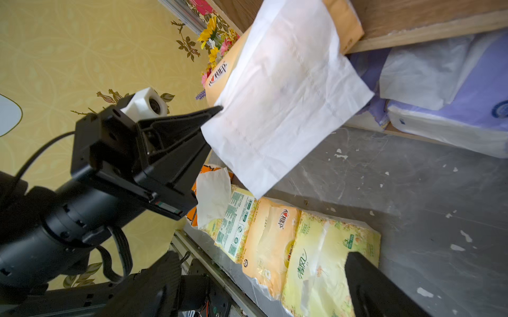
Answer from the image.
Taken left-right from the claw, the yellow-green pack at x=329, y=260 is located 0.08 meters right.
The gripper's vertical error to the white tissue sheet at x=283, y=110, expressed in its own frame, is 0.06 meters up.
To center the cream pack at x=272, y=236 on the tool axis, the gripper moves 0.02 meters right and 0.14 meters down.
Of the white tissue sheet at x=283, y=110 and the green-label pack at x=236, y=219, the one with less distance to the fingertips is the white tissue sheet.
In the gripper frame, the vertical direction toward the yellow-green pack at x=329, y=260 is down.
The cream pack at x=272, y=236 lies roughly 0.19 meters from the fingertips.
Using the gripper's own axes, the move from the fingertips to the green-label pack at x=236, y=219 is 0.05 meters left, 0.16 meters down and 0.20 meters forward.
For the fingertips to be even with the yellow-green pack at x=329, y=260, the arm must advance 0.08 meters.
